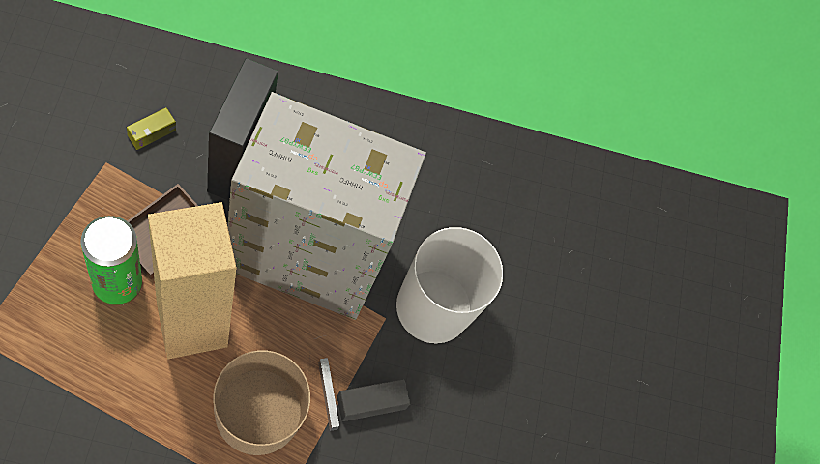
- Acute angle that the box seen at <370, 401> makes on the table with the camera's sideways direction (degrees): 13 deg
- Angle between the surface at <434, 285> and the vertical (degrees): 90 deg
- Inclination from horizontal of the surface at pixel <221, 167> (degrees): 90 deg
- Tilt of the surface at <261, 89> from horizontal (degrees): 1 deg
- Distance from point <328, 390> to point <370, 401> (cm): 4.8 centimeters
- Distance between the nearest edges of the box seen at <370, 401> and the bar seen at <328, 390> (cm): 0.5 centimeters
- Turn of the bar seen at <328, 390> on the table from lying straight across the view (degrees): 79 deg
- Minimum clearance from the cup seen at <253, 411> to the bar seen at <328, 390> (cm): 2.6 centimeters
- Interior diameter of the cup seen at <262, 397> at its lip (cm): 9.5 centimeters
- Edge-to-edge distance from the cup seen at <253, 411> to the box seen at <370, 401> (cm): 3.9 centimeters
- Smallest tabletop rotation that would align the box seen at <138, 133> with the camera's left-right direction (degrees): 35 deg
